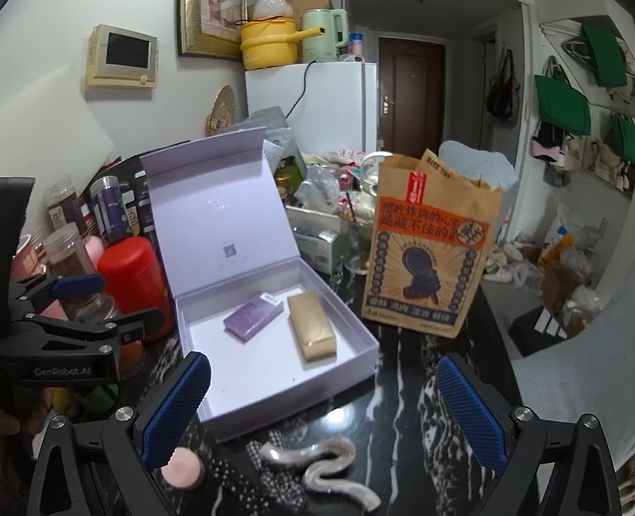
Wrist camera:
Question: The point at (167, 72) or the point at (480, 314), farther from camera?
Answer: the point at (167, 72)

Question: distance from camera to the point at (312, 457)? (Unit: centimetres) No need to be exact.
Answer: 21 cm

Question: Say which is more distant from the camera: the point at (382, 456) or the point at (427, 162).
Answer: the point at (427, 162)

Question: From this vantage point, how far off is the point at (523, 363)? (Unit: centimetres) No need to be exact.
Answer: 57 cm

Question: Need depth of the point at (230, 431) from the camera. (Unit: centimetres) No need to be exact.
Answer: 26 cm

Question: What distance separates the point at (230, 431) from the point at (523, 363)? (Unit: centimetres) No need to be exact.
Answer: 74 cm

